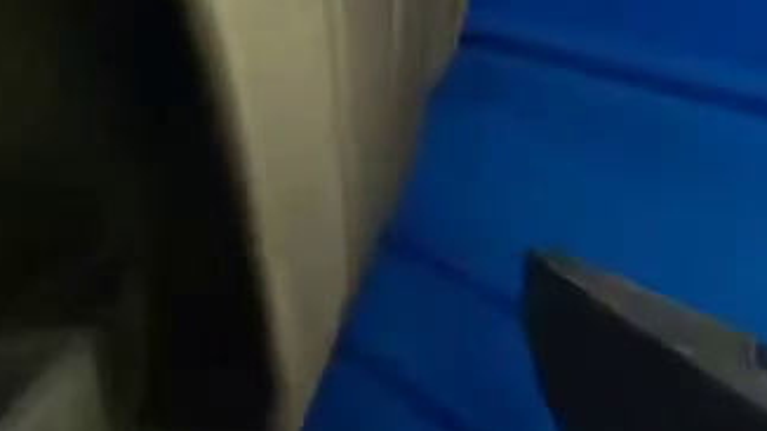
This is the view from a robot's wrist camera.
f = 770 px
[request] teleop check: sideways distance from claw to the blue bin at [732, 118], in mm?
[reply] 74 millimeters right
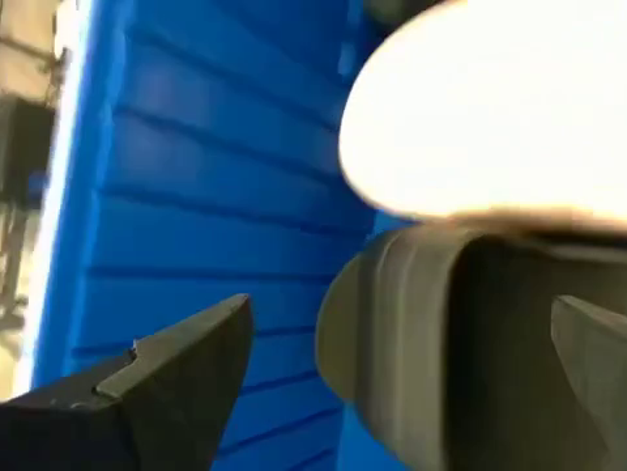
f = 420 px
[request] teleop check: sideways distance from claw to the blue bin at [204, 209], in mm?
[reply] 87 millimeters left
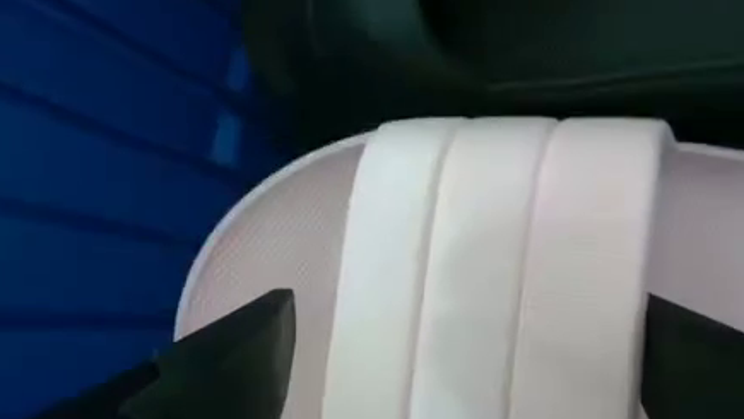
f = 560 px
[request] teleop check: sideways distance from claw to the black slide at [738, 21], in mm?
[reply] 63 millimeters right
